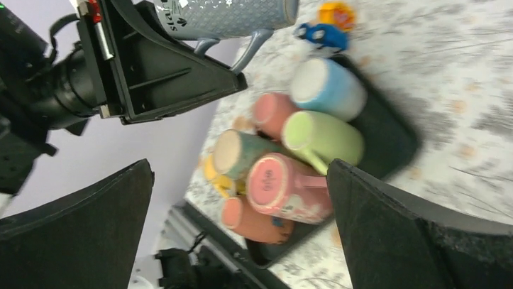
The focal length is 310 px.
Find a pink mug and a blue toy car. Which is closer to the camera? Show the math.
Pink mug: pixel (287, 188), depth ~ 39.5 cm
Blue toy car: pixel (322, 34), depth ~ 51.8 cm
Depths: 39.5 < 51.8
Closer: pink mug
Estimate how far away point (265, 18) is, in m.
0.196
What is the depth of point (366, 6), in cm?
53.6
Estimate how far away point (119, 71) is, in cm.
22.6
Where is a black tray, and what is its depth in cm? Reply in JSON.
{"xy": [389, 132], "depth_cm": 43.2}
